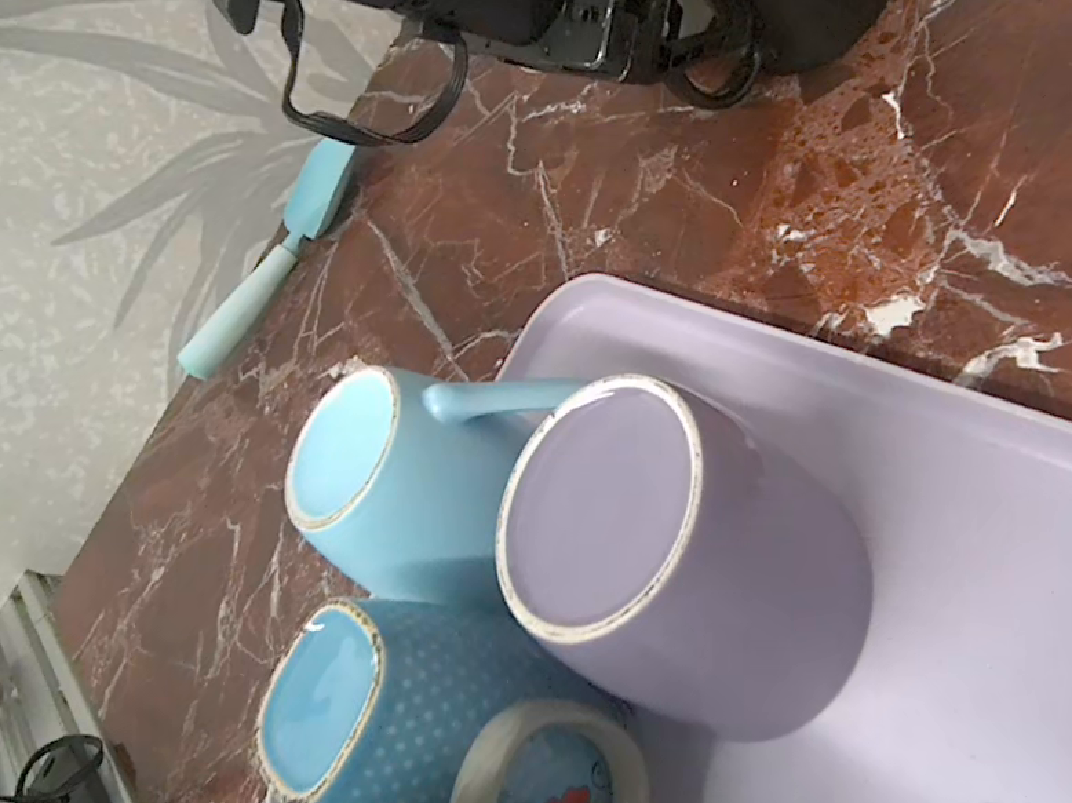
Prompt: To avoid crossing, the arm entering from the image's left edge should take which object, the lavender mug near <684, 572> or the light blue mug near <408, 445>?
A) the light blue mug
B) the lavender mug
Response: A

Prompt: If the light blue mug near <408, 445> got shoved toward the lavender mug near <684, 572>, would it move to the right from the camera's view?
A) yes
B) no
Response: A

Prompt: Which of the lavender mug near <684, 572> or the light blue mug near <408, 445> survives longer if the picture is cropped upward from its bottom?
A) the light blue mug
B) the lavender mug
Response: A

